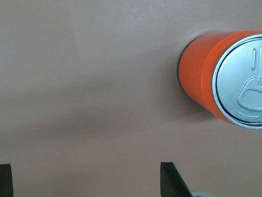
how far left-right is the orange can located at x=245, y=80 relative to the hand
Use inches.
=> right by 10.0 inches
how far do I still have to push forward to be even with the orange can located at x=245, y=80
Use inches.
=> 10.4 inches
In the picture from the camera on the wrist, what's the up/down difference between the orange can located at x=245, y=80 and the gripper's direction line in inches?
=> up by 0.8 inches
